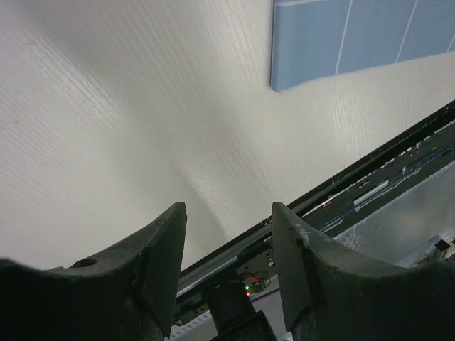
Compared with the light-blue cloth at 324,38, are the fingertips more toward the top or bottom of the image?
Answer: bottom
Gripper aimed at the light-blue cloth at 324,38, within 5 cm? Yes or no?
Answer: no
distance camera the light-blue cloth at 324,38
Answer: 25.1 cm
